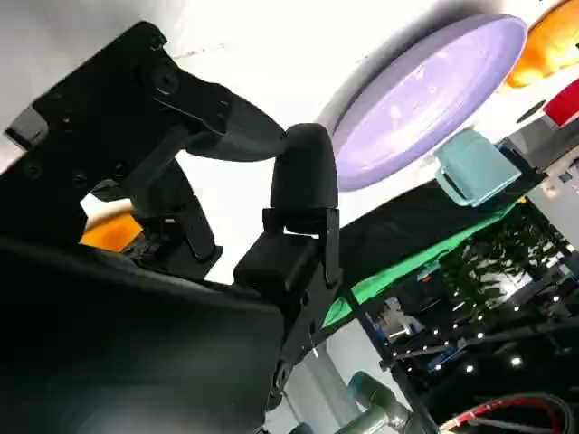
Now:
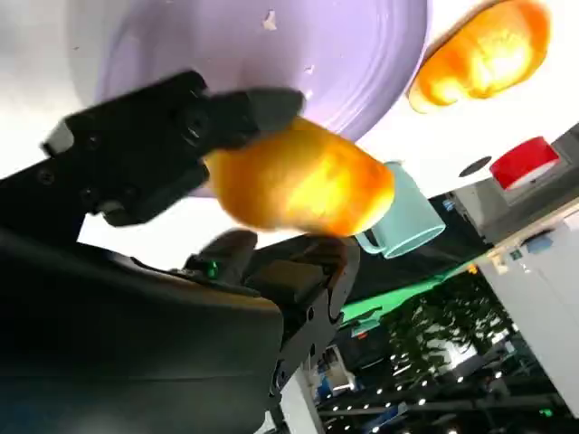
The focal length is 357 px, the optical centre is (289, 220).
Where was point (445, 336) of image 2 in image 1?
[498, 269]
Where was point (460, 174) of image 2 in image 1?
[519, 120]
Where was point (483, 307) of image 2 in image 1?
[533, 235]
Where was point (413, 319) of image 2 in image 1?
[464, 257]
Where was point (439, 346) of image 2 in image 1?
[493, 279]
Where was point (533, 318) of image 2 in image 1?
out of view
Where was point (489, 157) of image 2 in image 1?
[544, 101]
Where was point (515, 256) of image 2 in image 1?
[564, 179]
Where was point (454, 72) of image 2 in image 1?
[533, 64]
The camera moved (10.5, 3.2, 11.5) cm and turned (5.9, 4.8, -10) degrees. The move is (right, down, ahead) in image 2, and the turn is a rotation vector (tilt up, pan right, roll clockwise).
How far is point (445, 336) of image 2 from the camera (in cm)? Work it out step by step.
Same point in image 1: (498, 269)
Lens distortion: small
Without the rotation = (498, 269) rotated by (-5.9, -4.8, 10) degrees = (450, 337)
Disparity in x = 450 - 445 = 5 px, too small to triangulate
Depth ≈ 378.0 cm
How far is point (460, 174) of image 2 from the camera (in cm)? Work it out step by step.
Same point in image 1: (519, 120)
Lens distortion: small
Without the rotation = (519, 120) rotated by (-5.9, -4.8, 10) degrees = (485, 198)
Disparity in x = 485 - 460 = 25 px
Pixels from centre = 485 - 289 = 196 px
Depth = (focal length × move right - pixels from centre × move ahead) / disparity = (357 × 10.5 - 196 × 11.5) / 25 = (3748.5 - 2254) / 25 = 1494.5 / 25 = 59.8 cm
